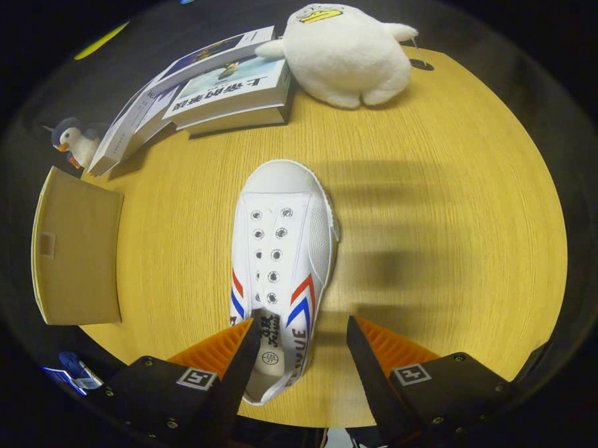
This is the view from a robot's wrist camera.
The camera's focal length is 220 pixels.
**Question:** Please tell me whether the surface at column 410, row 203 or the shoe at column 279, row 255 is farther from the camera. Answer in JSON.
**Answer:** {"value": "surface at column 410, row 203"}

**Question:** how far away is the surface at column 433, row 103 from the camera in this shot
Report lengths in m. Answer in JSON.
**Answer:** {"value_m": 0.209}

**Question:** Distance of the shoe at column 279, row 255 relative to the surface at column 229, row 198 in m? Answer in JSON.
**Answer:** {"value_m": 0.128}

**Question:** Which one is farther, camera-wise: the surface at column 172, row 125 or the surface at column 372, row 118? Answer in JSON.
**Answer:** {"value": "surface at column 172, row 125"}

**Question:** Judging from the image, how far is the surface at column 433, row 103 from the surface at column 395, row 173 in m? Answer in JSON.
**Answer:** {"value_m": 0.159}

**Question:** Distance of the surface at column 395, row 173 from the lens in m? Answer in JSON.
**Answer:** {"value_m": 0.203}

